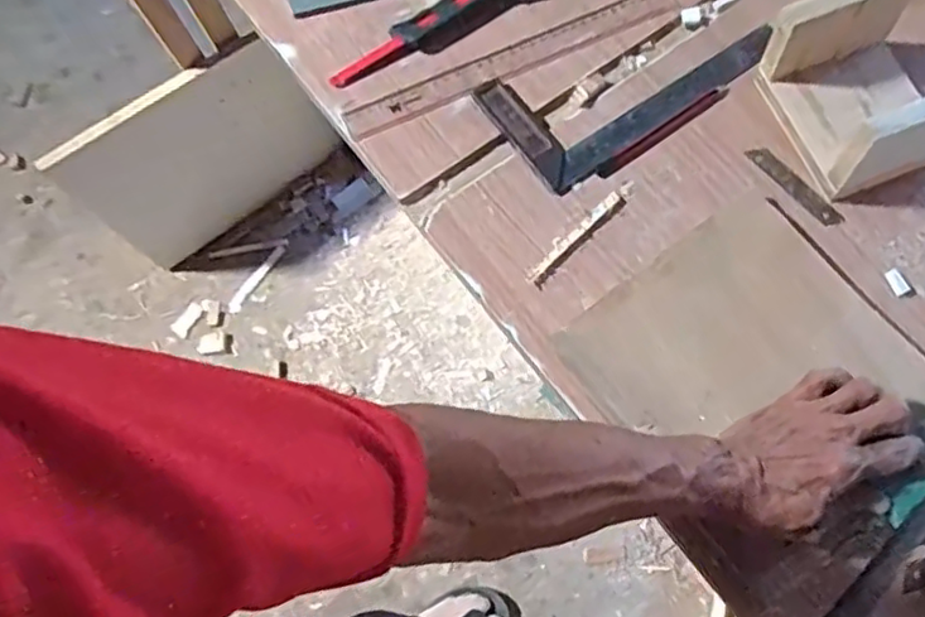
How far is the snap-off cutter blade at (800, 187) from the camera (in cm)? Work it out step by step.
Edge pixels: (753, 149), (836, 224)
Real span ≈ 9.1 cm
Span in the image = √((836 - 753)² + (224 - 149)²) = 112 px
Focal length ≈ 730 px
Depth = focal length × real span / span in the image = 730 × 9.1 / 112 = 59.3 cm
